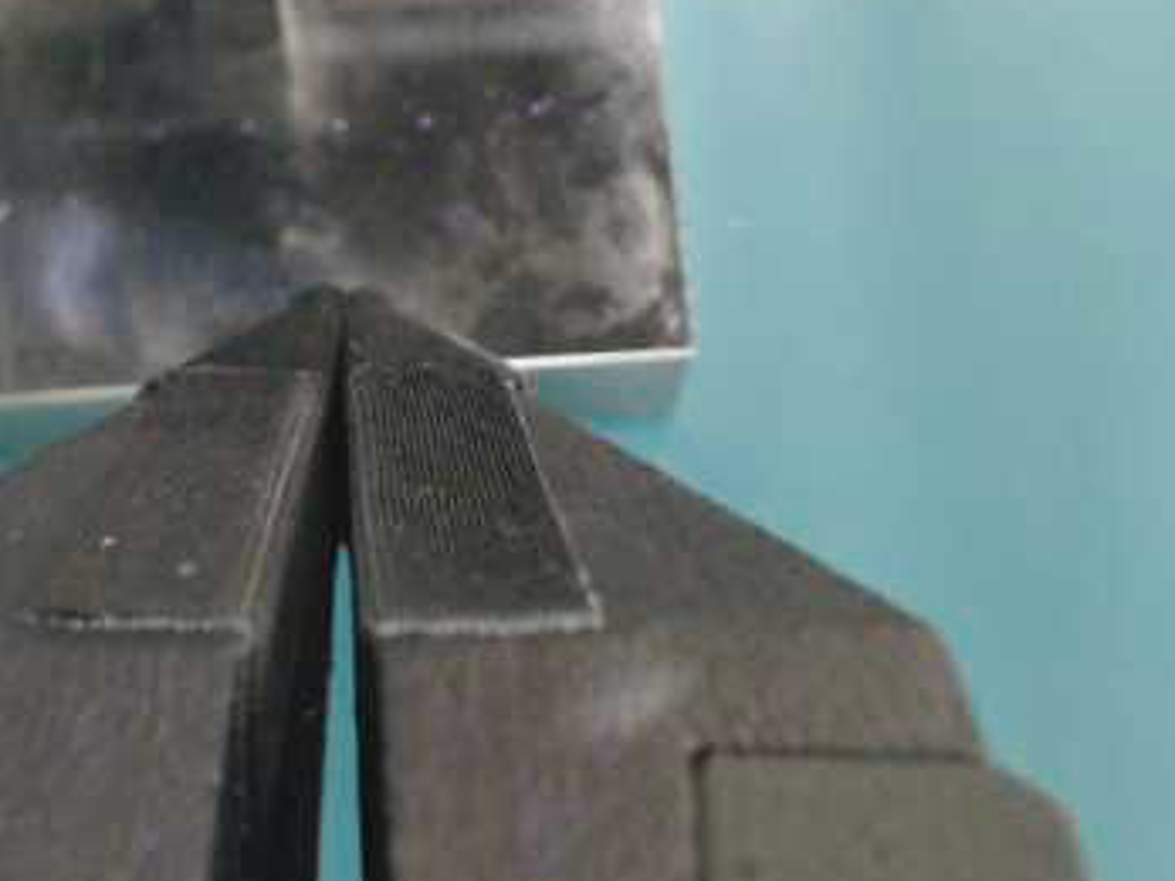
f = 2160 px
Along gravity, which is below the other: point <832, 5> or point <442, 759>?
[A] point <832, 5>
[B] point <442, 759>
A
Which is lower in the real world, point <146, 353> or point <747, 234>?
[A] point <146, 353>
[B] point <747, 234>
B
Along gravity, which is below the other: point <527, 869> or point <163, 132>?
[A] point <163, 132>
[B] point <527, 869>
A
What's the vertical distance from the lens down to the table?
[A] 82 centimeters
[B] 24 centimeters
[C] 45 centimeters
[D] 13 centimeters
B
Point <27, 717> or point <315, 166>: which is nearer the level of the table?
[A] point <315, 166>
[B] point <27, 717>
A
